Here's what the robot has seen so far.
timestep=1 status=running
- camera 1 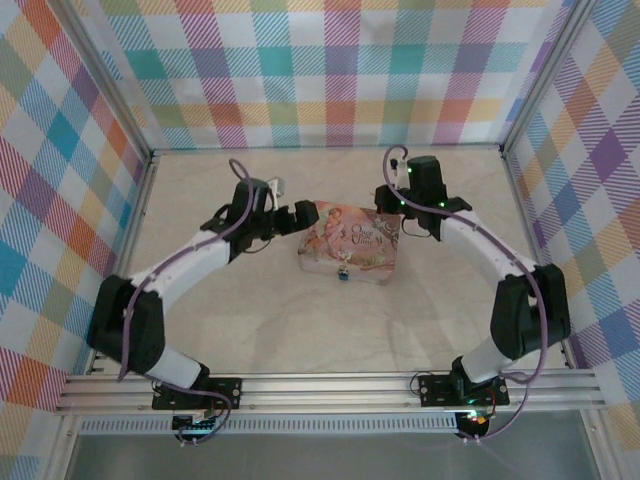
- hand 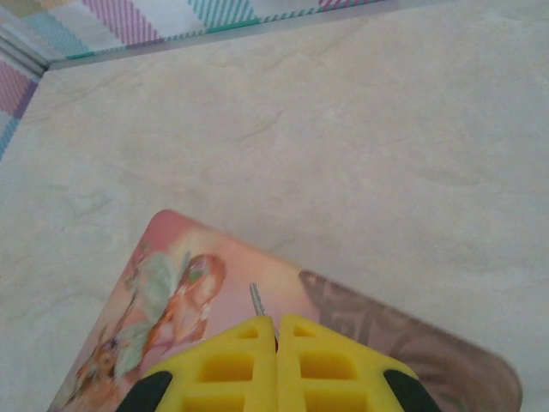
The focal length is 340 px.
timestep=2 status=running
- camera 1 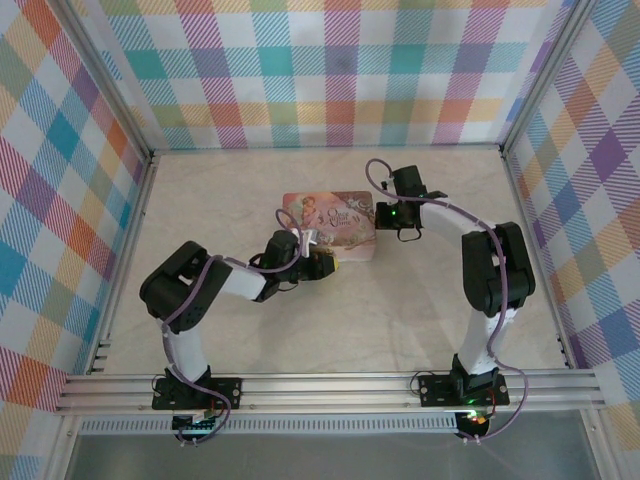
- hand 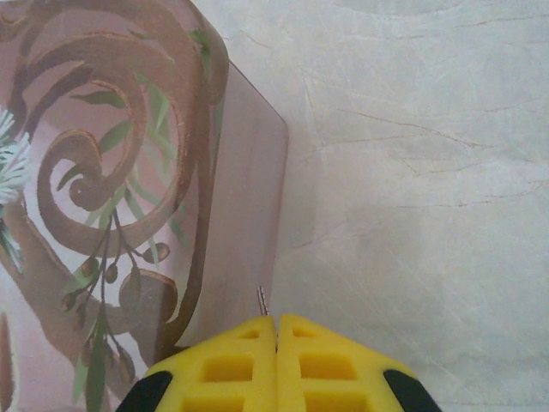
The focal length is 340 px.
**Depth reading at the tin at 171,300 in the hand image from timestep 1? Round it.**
9 in

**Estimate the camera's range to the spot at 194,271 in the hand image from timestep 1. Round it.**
9 in

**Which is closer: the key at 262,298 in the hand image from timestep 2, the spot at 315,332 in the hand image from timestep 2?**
the spot at 315,332 in the hand image from timestep 2

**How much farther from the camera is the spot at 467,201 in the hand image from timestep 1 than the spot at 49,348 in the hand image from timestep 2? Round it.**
7 in

